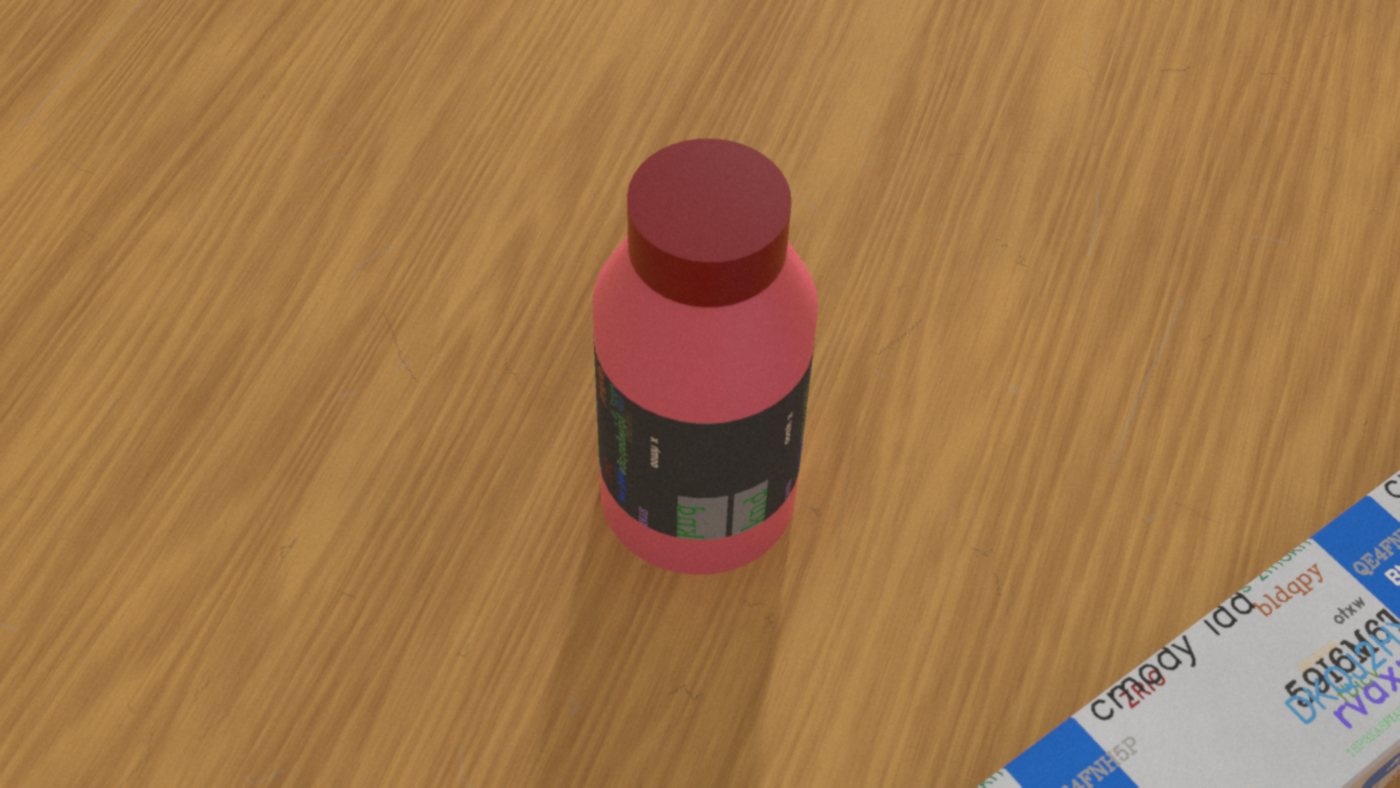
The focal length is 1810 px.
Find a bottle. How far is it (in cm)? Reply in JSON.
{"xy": [703, 360], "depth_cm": 33.8}
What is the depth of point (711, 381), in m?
0.340
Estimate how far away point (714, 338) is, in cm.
33.6
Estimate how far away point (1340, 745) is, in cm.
33.0
